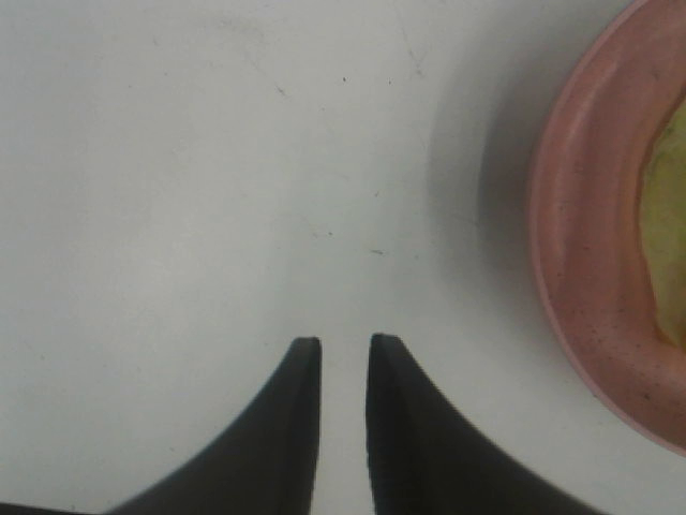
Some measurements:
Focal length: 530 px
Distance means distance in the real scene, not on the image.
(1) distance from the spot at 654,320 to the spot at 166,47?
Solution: 24.3 cm
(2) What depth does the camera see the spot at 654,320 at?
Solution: 23.8 cm
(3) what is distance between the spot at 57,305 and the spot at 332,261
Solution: 12.4 cm
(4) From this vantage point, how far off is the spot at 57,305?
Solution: 24.1 cm
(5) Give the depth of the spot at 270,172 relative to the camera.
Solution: 23.8 cm
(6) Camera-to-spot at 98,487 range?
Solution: 25.2 cm
